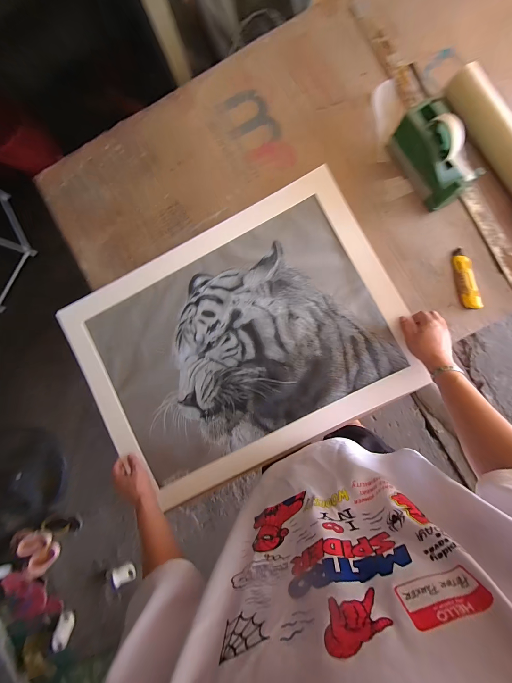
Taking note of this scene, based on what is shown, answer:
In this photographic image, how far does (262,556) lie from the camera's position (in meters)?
0.347

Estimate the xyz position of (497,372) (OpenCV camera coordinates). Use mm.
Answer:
(1212, 158, 1347)

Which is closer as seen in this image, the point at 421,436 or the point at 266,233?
the point at 266,233

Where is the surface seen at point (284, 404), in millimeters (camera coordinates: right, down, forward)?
(69, 152, 642)

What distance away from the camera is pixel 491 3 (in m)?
0.616

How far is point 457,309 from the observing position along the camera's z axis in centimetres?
63.5

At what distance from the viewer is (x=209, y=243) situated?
656 mm

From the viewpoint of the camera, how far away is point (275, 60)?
668 millimetres

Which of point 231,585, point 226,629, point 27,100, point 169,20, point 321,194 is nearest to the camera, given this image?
point 226,629

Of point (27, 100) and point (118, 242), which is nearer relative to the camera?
point (118, 242)

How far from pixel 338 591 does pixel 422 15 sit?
3.783 ft

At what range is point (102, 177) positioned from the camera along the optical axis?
70.5 centimetres

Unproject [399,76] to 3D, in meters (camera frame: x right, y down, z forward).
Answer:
(0.343, -0.635, 0.642)

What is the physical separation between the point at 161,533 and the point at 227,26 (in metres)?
1.700

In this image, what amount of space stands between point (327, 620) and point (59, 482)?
180.6 cm

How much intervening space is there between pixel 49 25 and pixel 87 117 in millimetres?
371

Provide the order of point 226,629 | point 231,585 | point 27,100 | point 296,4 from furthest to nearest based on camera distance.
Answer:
1. point 27,100
2. point 296,4
3. point 231,585
4. point 226,629

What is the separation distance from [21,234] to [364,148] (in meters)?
1.757

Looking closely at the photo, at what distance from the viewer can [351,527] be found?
1.121 ft

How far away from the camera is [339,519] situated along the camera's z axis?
368mm

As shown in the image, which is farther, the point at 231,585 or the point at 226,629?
the point at 231,585

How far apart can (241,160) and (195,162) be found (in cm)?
12.0

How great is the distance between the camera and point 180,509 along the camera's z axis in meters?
1.449
